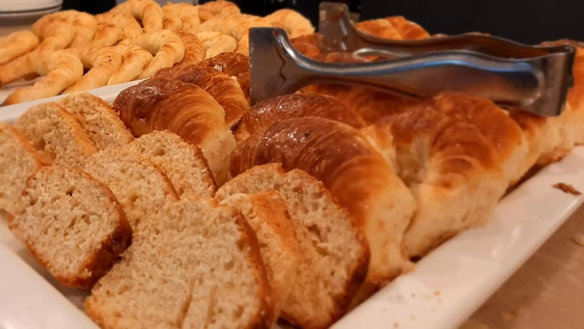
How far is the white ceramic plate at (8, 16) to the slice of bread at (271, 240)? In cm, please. 87.9
